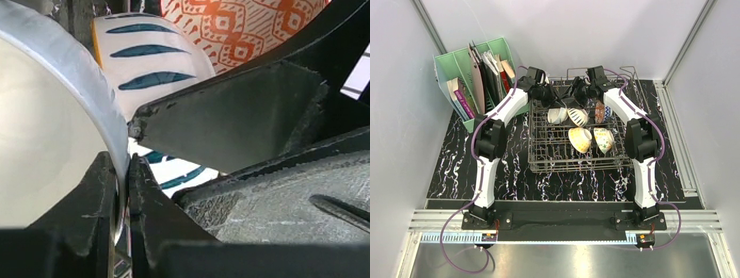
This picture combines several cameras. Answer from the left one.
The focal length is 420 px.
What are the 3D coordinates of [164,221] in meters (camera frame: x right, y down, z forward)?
(-0.004, 0.017, 0.087)

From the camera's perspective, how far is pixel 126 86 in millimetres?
170

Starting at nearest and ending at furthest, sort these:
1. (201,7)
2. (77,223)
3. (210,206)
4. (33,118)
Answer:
(77,223) < (210,206) < (33,118) < (201,7)

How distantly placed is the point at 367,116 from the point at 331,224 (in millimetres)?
70

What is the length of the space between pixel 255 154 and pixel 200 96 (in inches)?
1.56

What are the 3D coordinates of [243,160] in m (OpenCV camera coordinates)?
(0.024, 0.009, 0.183)

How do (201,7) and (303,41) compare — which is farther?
(201,7)

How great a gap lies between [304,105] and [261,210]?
8.2 cm

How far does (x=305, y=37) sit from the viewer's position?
0.17 m

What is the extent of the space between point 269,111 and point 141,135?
54 millimetres

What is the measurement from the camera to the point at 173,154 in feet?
0.56

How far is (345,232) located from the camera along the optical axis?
12.2cm

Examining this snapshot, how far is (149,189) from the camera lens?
4.20 inches

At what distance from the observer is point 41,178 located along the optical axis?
0.559 ft

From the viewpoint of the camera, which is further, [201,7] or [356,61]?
[201,7]

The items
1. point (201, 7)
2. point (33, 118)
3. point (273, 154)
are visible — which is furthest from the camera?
point (201, 7)

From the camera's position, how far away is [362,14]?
0.17 meters

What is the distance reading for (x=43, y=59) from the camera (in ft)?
0.35

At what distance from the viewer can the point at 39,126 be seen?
0.16 m

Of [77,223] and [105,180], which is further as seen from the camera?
[105,180]

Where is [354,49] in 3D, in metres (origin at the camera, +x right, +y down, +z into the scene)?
(0.068, -0.036, 0.174)

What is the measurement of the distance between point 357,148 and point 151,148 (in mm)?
79
